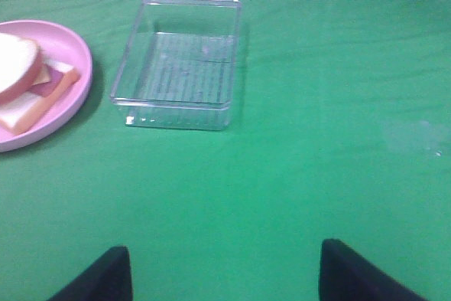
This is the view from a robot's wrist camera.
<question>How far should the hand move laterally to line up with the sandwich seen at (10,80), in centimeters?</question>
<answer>22 centimeters left.</answer>
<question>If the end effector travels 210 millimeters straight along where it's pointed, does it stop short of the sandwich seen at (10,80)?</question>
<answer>Yes.</answer>
